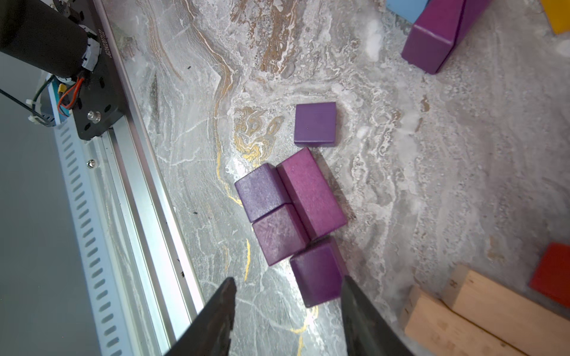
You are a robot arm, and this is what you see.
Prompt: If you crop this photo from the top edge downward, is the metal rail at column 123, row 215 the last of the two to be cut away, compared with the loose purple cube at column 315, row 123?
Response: yes

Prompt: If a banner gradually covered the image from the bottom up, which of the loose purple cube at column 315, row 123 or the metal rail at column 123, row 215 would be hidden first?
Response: the metal rail

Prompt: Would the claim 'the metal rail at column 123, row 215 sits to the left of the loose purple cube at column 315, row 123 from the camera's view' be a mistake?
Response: no

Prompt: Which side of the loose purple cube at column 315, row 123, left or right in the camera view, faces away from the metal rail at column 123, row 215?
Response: right

